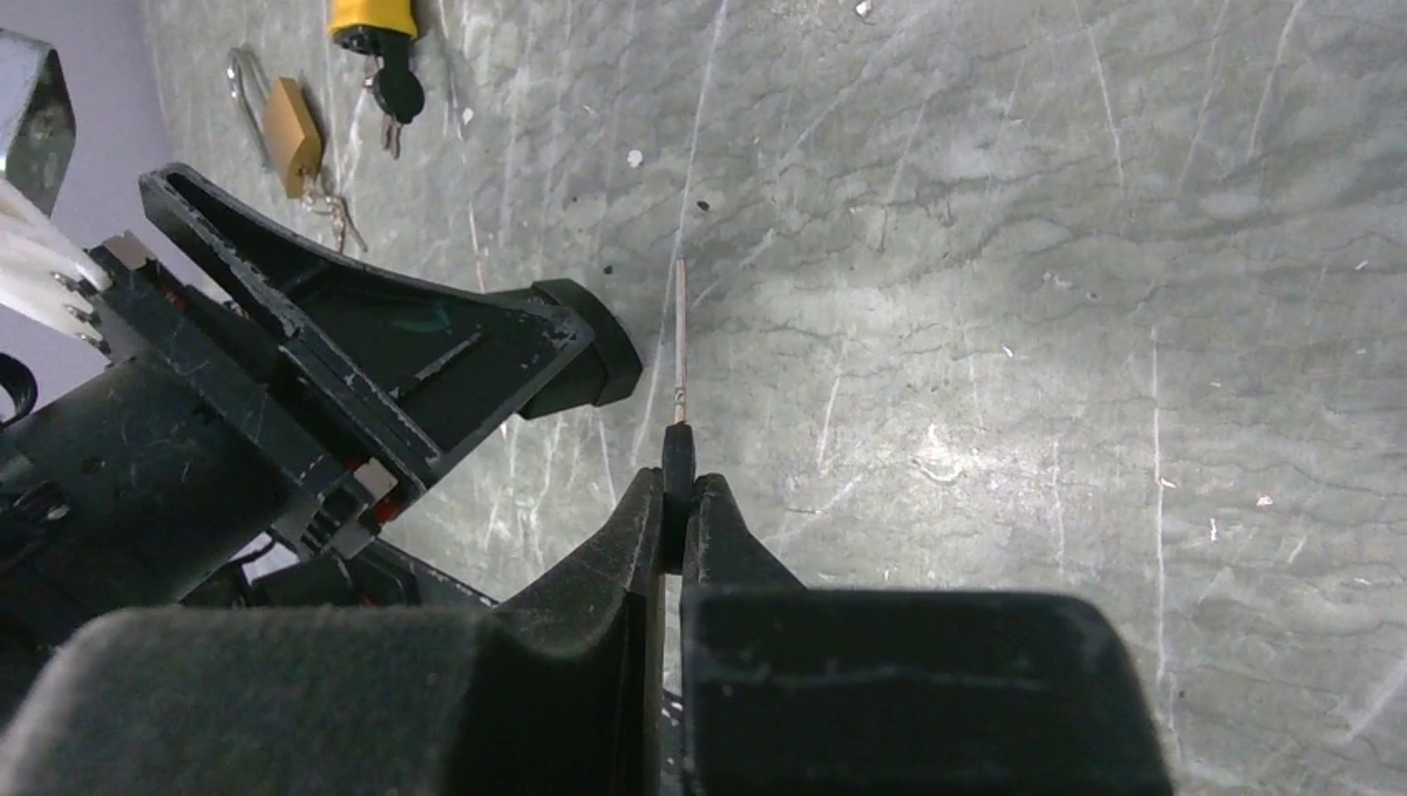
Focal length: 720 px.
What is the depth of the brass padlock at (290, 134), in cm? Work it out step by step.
Physical size ≈ 5.9 cm
Edges: (273, 81), (306, 179)
Size in pixels = sqrt((306 - 273)^2 + (179 - 81)^2) = 103 px
Distance = focal length * physical size / size in pixels = 720 * 5.9 / 103 = 41.2 cm
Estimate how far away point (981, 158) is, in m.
0.18
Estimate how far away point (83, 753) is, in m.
0.03
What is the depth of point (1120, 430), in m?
0.17
